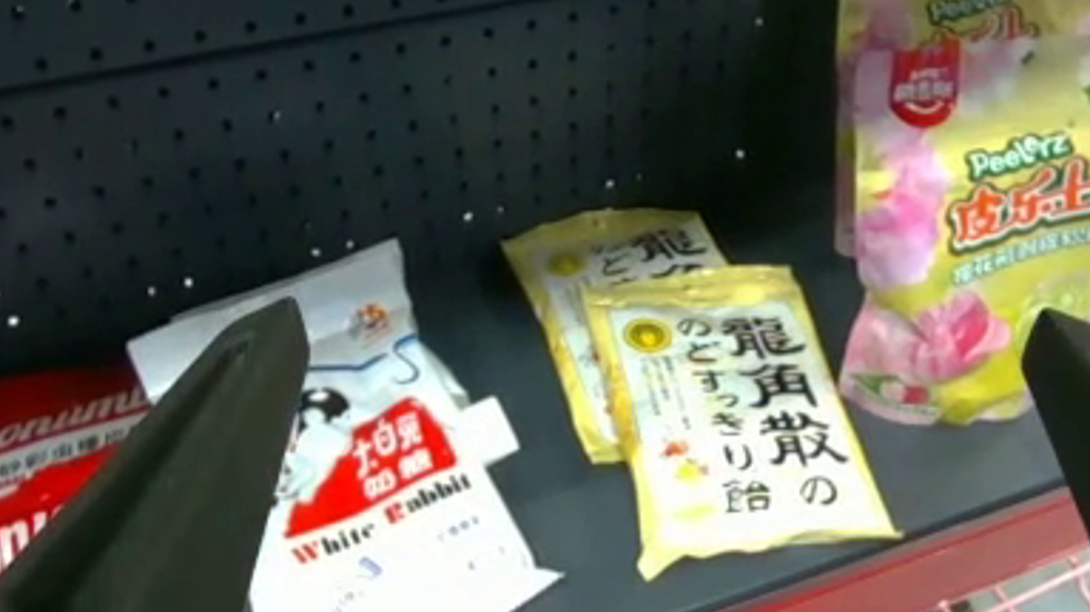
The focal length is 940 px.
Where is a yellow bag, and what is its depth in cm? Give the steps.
Location: (727, 408)
Opposite edges: (620, 437), (838, 392)
Size in pixels = sqrt((838 - 620)^2 + (437 - 392)^2) = 223 px
Physical size: about 12.3 cm
Depth = focal length * physical size / size in pixels = 940 * 12.3 / 223 = 51.8 cm
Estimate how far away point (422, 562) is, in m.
0.427
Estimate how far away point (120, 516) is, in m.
0.088
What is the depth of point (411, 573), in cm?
42.5
